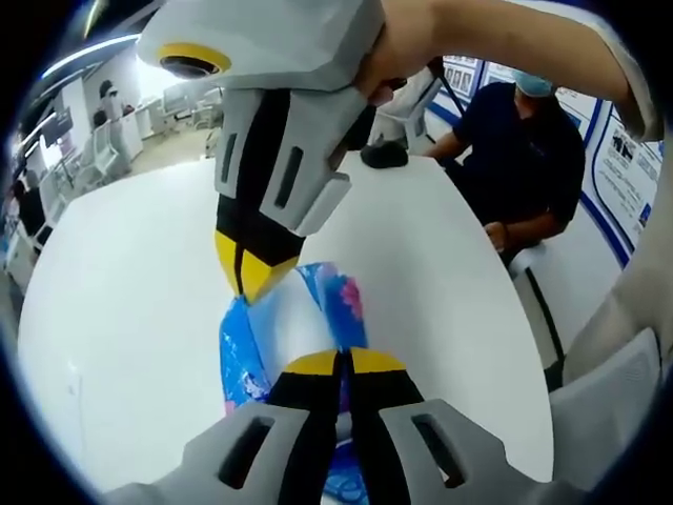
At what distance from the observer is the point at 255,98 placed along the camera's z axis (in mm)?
80

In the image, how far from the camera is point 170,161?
194.7cm

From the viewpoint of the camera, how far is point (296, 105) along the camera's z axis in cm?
7.3

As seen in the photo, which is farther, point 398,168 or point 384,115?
point 384,115

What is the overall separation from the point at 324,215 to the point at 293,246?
0.023m

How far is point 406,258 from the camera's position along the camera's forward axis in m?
0.237

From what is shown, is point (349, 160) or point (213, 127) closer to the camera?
point (349, 160)

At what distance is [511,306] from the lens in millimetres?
203

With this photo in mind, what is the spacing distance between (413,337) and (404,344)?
1.2 centimetres

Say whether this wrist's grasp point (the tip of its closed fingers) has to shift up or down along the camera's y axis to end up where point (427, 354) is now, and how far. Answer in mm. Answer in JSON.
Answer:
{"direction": "down", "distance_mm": 40}

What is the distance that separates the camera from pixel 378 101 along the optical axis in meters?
0.086

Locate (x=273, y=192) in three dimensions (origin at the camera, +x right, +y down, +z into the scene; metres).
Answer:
(-0.030, -0.025, 0.089)

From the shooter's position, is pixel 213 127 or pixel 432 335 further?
pixel 213 127

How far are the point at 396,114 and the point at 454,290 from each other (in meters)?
1.252

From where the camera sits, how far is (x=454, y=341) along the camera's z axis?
17.7 centimetres

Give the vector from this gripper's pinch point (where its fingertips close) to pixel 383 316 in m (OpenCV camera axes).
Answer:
(0.037, 0.008, 0.067)

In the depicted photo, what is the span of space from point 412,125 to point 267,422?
1.470 metres

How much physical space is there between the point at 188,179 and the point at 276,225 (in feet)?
1.161

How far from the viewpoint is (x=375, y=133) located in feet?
4.081

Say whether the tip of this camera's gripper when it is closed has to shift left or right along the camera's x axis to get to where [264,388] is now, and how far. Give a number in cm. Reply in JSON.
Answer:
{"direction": "left", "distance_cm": 4.4}

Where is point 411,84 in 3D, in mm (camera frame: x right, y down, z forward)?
(366, -909, 926)

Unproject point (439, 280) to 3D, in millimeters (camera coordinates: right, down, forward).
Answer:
(101, 32, 221)

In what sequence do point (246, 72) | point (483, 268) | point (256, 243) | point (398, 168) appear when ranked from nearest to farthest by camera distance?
point (246, 72), point (256, 243), point (483, 268), point (398, 168)

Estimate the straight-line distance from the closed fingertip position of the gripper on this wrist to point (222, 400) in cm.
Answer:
11.7

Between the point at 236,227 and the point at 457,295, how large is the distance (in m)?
0.213

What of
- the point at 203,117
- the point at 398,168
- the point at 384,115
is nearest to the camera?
the point at 398,168

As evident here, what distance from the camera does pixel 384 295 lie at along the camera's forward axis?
0.674 ft
